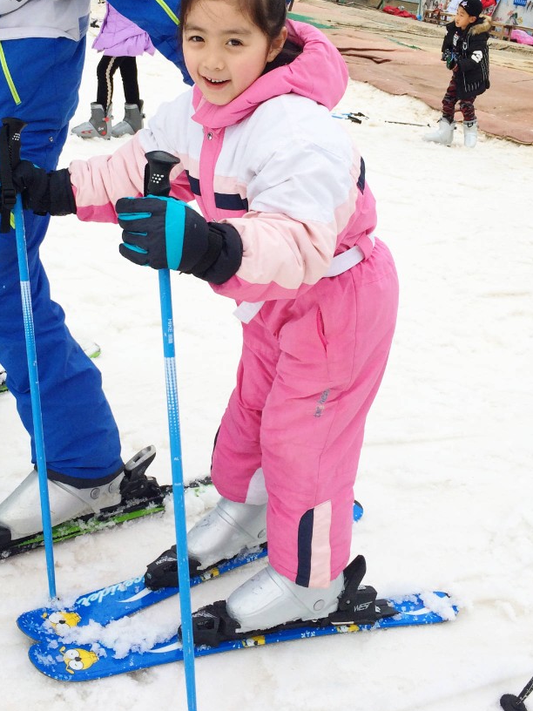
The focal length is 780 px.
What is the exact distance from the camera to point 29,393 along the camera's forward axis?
2.07 meters

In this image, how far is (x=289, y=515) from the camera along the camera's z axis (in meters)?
1.88

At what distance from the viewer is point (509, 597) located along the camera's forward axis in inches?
91.0

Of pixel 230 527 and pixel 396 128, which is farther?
pixel 396 128

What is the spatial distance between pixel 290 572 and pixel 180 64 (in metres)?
1.25

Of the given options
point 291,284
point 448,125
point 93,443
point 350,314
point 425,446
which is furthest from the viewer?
point 448,125

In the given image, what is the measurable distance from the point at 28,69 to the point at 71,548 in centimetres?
130

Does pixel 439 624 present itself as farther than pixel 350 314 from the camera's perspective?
Yes

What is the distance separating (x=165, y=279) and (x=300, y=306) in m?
0.34

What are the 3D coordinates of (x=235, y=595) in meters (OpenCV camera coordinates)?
(-0.08, 0.60, 2.02)

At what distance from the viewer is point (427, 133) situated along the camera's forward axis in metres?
7.82

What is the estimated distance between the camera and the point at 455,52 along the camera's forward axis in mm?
7710

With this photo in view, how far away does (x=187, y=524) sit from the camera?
7.99 feet

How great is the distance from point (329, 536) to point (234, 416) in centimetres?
40

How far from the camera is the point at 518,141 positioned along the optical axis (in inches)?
313

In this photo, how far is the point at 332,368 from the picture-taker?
68.7 inches

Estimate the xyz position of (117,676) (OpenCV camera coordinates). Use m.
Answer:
(-0.35, 0.75, 1.87)

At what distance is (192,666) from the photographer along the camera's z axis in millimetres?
1611

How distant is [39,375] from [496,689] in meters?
1.39

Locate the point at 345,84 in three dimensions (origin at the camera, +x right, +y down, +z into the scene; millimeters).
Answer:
(172, -589, 1671)

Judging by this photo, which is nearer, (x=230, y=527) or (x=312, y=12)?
(x=230, y=527)

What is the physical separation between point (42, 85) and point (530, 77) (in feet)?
38.6

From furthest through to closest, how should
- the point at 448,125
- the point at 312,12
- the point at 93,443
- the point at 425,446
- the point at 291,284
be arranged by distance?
the point at 312,12, the point at 448,125, the point at 425,446, the point at 93,443, the point at 291,284
